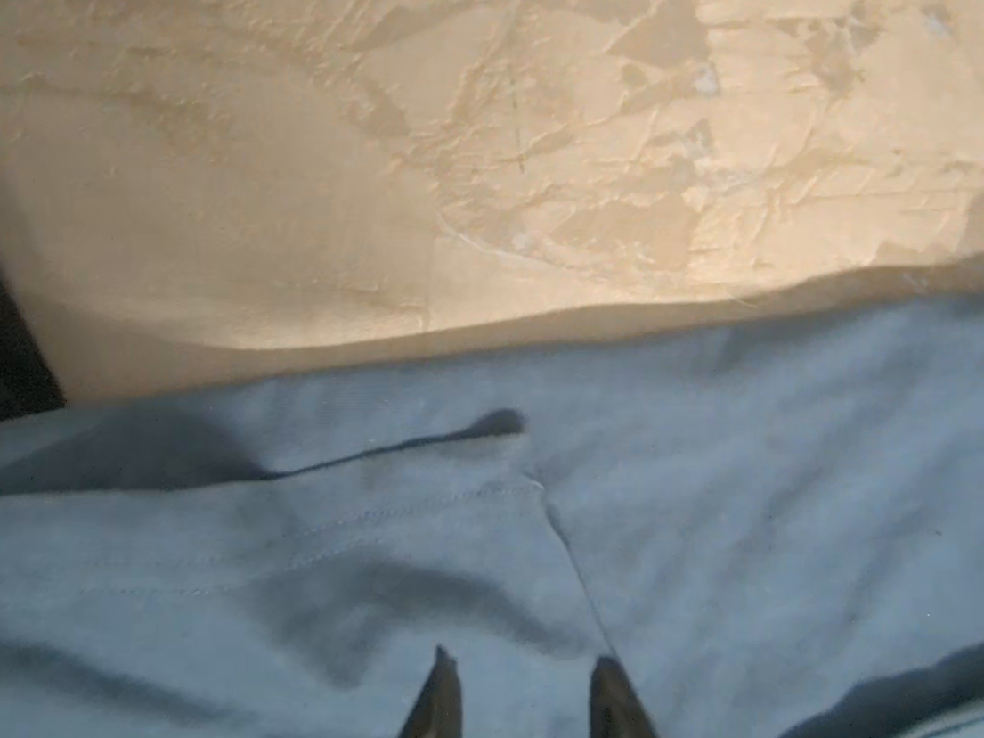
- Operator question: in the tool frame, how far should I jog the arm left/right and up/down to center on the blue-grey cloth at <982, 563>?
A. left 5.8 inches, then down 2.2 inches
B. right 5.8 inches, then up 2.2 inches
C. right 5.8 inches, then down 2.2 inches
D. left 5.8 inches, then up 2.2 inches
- C. right 5.8 inches, then down 2.2 inches
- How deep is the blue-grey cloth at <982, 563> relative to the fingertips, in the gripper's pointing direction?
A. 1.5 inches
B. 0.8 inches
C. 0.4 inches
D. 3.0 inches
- D. 3.0 inches
